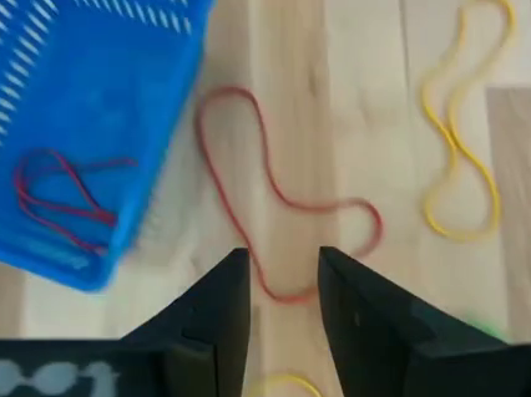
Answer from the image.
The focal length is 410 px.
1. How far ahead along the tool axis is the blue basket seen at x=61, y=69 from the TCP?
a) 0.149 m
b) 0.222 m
a
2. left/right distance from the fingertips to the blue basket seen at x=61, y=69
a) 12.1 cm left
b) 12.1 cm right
a
